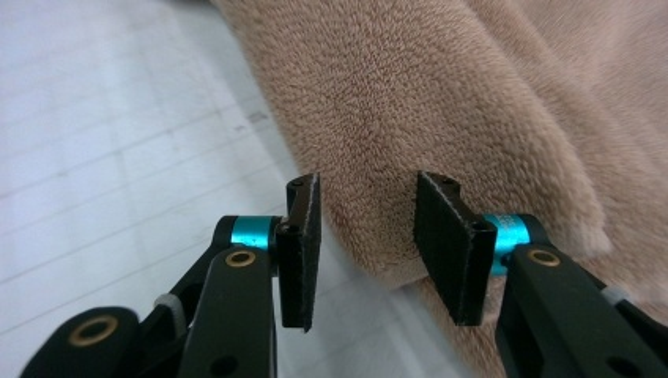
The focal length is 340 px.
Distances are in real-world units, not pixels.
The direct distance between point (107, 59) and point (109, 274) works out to 11.9cm.
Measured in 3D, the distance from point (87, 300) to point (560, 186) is 16.2cm.
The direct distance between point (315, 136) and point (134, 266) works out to 8.6cm.
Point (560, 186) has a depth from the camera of 9.3cm.
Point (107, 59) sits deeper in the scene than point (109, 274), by 5.0cm.
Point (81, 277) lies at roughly 12.9cm from the camera.
